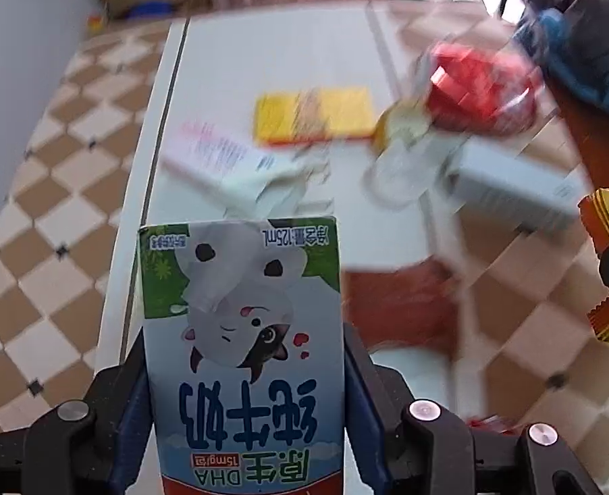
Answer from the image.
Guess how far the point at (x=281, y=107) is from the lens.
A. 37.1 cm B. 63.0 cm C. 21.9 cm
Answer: A
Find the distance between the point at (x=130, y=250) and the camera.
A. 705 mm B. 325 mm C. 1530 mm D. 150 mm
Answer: B
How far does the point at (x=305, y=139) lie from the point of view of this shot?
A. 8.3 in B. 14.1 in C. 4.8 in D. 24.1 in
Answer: B
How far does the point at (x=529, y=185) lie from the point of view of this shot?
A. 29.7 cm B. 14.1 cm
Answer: A
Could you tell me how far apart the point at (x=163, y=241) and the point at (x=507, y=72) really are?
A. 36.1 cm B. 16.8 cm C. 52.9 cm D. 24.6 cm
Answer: A
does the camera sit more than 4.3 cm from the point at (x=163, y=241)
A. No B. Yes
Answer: B
